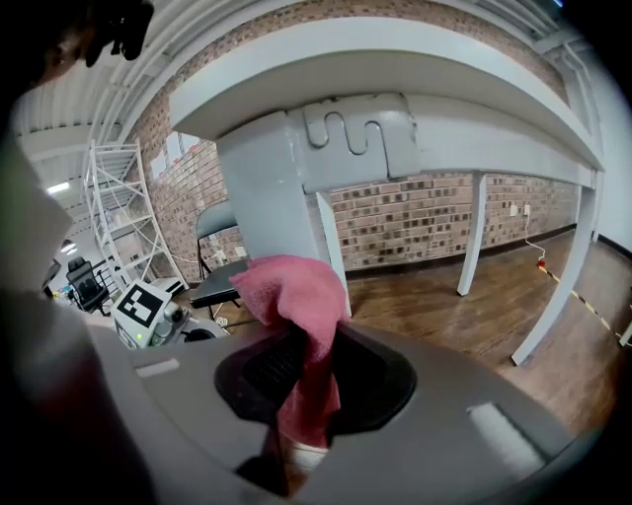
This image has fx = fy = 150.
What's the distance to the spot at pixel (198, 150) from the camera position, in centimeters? Roughly 85.8 centimeters.
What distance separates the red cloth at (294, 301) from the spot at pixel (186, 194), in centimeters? Roughly 158.7 centimeters.
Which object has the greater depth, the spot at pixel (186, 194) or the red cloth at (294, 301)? The spot at pixel (186, 194).
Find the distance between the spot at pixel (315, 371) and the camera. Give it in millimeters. Roughly 89 millimeters.
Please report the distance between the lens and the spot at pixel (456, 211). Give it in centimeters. Roughly 80.0 centimeters.
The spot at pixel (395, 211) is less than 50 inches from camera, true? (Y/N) Y.
